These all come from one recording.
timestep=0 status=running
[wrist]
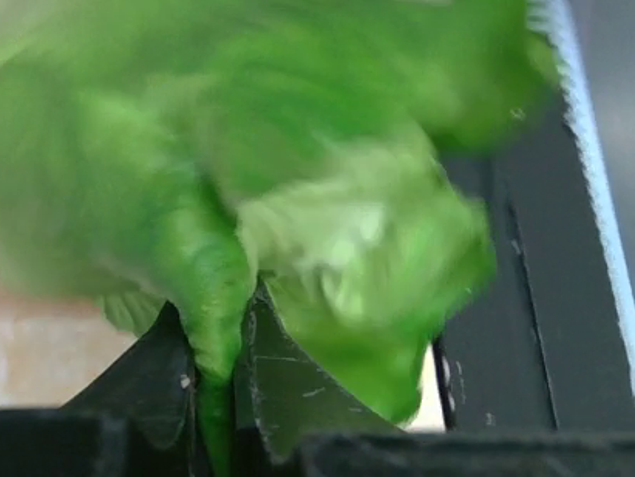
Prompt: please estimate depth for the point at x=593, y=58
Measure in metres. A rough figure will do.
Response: Around 0.49 m

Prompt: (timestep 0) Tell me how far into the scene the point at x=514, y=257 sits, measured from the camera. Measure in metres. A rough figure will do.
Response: Around 0.45 m

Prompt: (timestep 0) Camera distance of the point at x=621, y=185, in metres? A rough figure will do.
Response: Around 0.47 m

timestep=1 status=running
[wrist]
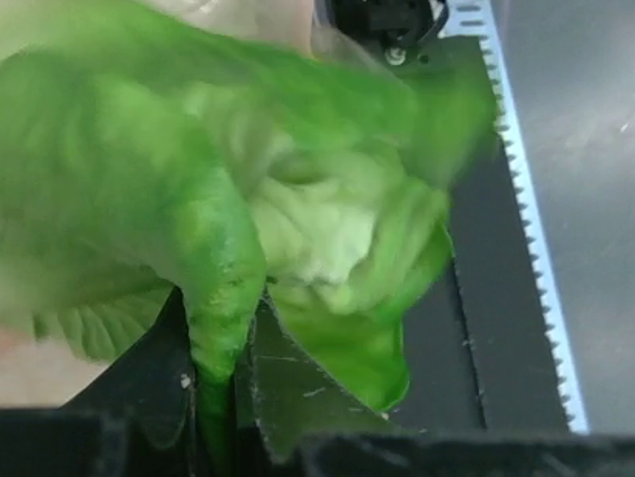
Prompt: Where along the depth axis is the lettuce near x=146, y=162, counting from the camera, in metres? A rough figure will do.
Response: Around 0.10 m

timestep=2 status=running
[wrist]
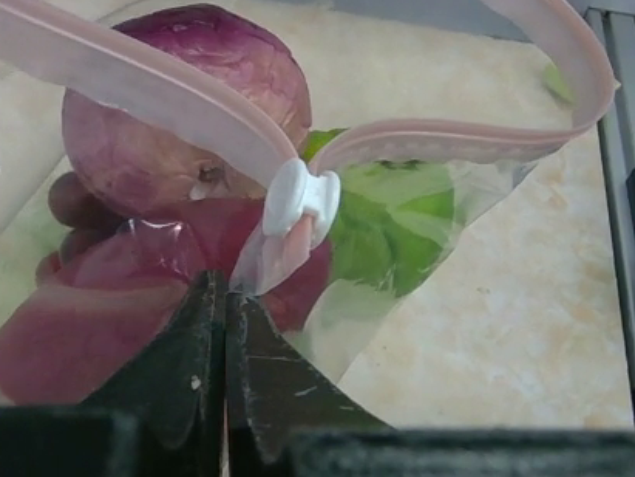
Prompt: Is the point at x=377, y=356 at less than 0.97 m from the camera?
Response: Yes

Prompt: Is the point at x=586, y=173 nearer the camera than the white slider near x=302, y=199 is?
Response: No

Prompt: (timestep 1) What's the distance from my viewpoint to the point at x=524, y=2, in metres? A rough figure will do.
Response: Around 0.49 m

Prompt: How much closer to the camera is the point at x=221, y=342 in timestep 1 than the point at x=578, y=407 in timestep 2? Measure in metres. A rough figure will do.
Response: 0.31 m

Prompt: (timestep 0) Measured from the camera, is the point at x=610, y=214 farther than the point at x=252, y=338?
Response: Yes

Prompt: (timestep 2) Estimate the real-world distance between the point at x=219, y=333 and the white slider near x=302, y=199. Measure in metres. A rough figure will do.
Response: Around 0.03 m

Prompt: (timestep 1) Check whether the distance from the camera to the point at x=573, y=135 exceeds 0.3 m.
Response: Yes

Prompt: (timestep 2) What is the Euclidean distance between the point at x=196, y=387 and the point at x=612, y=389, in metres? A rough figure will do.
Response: Around 0.39 m

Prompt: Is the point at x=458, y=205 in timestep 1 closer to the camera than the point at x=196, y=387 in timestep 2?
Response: No

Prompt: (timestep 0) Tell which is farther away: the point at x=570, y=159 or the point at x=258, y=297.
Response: The point at x=570, y=159

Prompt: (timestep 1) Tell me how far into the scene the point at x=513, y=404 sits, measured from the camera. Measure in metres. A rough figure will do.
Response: Around 0.42 m

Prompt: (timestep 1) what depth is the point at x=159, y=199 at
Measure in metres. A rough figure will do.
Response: Around 0.10 m

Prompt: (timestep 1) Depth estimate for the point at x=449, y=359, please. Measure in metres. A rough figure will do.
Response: Around 0.42 m

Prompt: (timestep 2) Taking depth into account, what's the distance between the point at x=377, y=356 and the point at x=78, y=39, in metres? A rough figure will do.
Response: Around 0.32 m

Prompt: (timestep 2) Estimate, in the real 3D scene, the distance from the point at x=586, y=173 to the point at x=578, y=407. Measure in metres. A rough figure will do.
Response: Around 0.20 m

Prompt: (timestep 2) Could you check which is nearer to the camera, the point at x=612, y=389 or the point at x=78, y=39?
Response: The point at x=78, y=39

